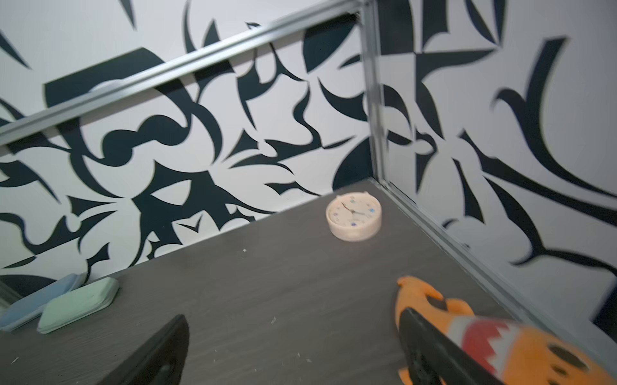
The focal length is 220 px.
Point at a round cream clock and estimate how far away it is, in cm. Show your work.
Location: (353, 216)
Endpoints: (326, 220), (382, 213)
Span in pixels = sqrt((382 - 326)^2 + (220 - 213)^2) = 56 px
Physical span ≈ 12.2 cm
Depth = focal length * physical span / span in pixels = 220 * 12.2 / 56 = 47.9 cm
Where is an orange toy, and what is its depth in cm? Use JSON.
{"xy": [517, 350], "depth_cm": 19.7}
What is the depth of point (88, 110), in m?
0.461
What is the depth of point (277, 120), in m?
0.561
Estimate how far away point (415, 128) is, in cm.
47.4
